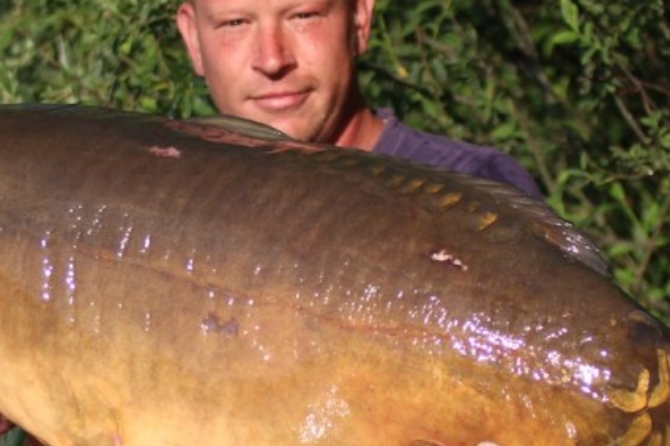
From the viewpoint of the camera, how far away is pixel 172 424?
2.24 m

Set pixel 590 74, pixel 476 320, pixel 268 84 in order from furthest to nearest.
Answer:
pixel 590 74, pixel 268 84, pixel 476 320

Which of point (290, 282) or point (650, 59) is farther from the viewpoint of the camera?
point (650, 59)

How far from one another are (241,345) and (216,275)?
0.11 m

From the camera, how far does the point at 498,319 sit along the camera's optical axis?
7.07 ft

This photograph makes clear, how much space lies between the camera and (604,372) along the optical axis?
6.98ft

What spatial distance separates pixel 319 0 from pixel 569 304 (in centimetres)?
122

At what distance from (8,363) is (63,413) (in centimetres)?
12

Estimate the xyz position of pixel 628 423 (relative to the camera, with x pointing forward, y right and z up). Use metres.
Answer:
(2.14, 0.38, -0.26)

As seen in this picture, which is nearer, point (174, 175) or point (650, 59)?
point (174, 175)

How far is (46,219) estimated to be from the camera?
2374mm

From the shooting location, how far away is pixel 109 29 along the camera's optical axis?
464cm

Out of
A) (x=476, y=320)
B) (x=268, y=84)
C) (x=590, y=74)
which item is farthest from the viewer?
(x=590, y=74)

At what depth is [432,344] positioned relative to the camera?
7.08 ft

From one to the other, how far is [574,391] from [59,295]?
74 cm

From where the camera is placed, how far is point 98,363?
2.27 m

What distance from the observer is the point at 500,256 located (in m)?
2.21

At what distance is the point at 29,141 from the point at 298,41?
33.9 inches

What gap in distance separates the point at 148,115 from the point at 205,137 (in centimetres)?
16

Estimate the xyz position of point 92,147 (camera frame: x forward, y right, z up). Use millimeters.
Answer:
(2439, -363, 113)

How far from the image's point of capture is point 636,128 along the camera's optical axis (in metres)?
4.41

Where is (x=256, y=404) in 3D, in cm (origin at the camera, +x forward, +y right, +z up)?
(221, -11, -25)
